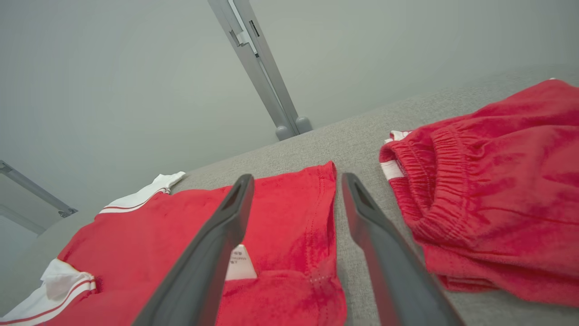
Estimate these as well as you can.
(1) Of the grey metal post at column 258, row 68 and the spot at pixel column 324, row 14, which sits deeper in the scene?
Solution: The grey metal post at column 258, row 68
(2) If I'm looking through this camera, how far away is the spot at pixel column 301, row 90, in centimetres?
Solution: 50.3 centimetres
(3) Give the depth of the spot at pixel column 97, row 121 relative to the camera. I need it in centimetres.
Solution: 52.6 centimetres
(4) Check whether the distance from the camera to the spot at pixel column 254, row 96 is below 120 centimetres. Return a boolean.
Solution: True
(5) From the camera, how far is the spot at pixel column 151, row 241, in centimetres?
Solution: 23.8 centimetres
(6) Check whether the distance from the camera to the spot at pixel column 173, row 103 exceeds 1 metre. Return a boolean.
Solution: False
